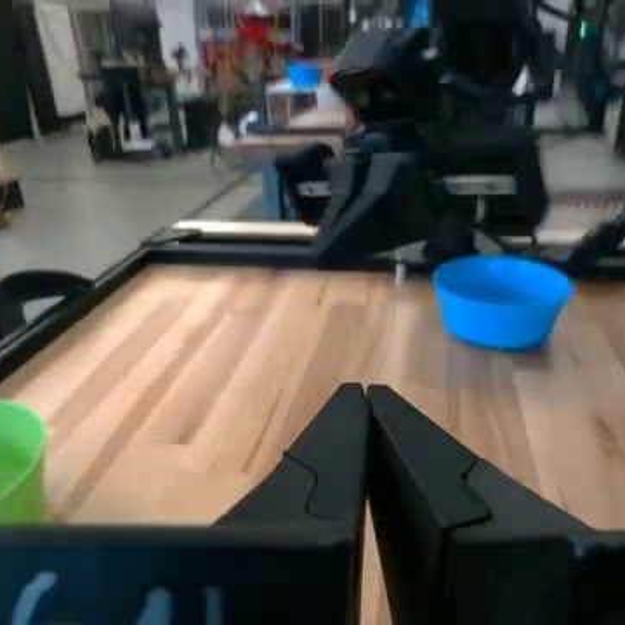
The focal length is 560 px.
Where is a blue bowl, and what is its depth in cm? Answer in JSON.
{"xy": [485, 287], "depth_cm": 56.2}
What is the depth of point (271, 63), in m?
5.173
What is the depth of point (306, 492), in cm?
6.4
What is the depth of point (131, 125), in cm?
553.4
